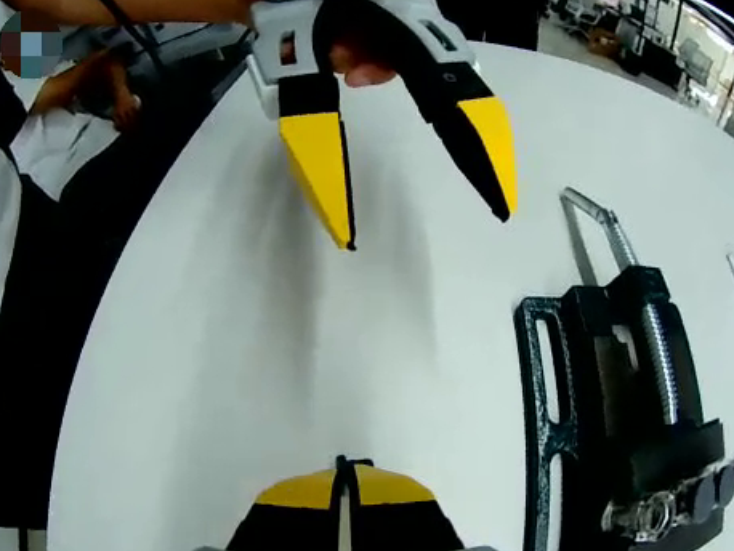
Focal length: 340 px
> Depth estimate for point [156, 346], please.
17.4cm
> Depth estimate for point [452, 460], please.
13.4cm
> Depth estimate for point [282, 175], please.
25.4cm
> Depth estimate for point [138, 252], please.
22.2cm
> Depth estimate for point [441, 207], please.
22.3cm
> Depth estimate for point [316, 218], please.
22.3cm
